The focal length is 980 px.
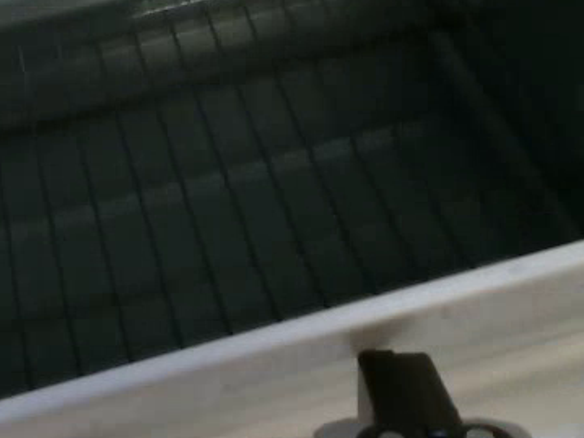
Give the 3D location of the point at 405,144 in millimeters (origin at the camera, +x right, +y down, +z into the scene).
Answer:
(51, -34, 453)

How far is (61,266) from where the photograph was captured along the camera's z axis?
41.7cm

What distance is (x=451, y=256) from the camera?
0.404m

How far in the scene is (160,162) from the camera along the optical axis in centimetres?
45.6

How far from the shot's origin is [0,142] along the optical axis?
18.48 inches

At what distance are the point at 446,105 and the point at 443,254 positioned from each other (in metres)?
0.092

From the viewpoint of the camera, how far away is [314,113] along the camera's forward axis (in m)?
0.470

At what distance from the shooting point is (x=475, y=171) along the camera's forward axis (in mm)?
437

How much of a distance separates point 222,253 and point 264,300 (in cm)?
3.3

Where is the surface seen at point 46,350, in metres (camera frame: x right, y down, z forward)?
(-0.098, 0.053, 0.386)

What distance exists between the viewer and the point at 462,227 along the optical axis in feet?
1.360

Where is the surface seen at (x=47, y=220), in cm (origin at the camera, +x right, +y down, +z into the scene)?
(-10.9, 0.1, 43.5)

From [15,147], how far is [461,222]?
21.3 centimetres

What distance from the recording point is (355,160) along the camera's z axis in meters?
0.449

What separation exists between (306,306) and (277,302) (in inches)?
0.48

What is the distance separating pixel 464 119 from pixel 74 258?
0.616 ft

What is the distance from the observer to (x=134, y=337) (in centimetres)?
38.7
